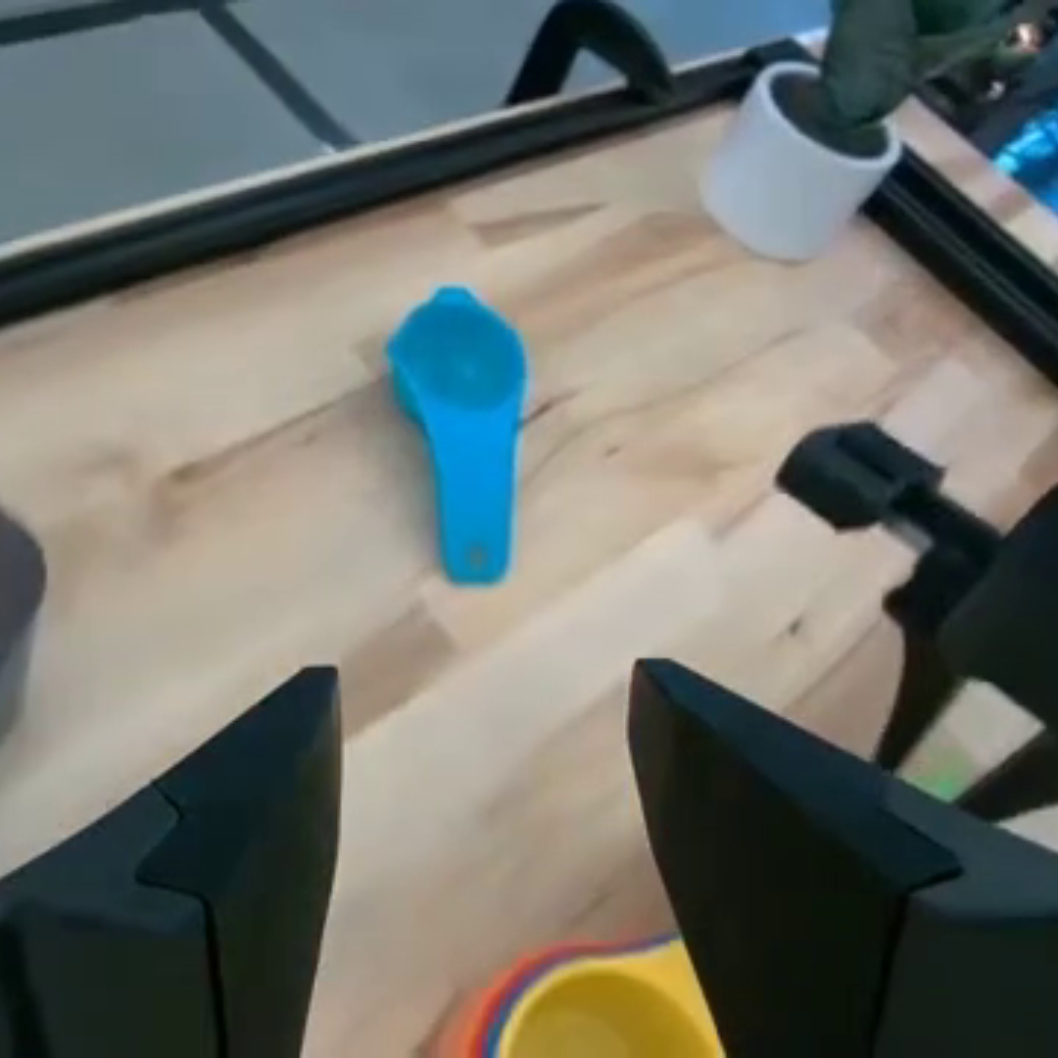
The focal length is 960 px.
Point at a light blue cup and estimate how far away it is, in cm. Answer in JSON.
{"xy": [456, 351], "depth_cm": 44.1}
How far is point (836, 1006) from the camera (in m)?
0.065
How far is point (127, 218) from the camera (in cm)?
45.4
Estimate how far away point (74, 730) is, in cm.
32.9
